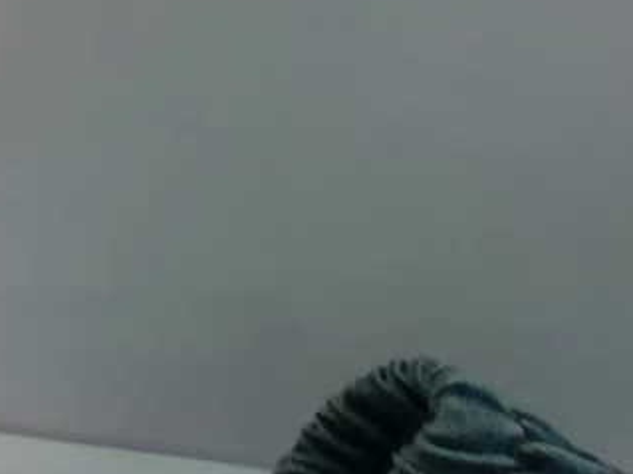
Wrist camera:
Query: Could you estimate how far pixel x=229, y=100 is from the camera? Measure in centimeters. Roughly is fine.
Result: Roughly 25 cm from the viewpoint.
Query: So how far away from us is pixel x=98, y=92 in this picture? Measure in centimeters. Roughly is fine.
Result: Around 25 cm.
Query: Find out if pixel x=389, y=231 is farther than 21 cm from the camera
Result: Yes
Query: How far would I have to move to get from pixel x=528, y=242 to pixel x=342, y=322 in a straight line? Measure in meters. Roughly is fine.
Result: My estimate is 0.05 m.
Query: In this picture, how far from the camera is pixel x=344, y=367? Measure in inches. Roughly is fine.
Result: 12 in.
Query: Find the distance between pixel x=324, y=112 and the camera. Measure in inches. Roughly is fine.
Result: Depth: 10 in.
